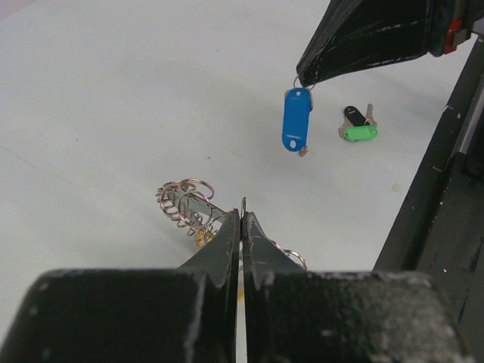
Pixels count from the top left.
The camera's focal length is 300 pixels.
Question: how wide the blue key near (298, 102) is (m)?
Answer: 0.020 m.

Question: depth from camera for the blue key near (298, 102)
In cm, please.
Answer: 22.4 cm.

